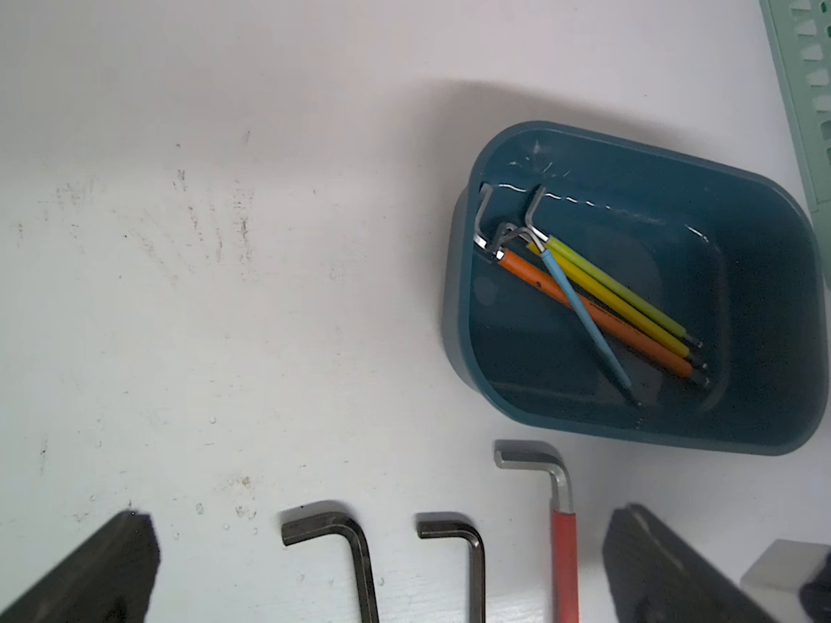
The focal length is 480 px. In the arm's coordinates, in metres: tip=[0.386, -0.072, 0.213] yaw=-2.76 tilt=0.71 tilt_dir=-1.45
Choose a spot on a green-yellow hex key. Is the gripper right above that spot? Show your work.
Green-yellow hex key: pixel (649, 320)
Going straight down, the gripper lands at: (312, 424)
Offset right in the image ≈ 0.231 m
Offset up in the image ≈ 0.060 m
Image right, in the arm's axes = (cos(yaw), sin(yaw)) = (cos(-2.76), sin(-2.76)) = (-0.928, -0.372)
Image up, in the arm's axes = (-sin(yaw), cos(yaw)) = (0.372, -0.928)
Move = offset right · image right + offset up · image up = 0.231 · (-0.928, -0.372) + 0.060 · (0.372, -0.928) = (-0.192, -0.142) m
Goal = tip + move = (0.386, -0.072) + (-0.192, -0.142) = (0.194, -0.214) m
Distance to move = √((-0.192)² + (-0.142)²) = 0.239 m
Lined up (within 0.02 m)? 0.239 ≥ 0.02, so no
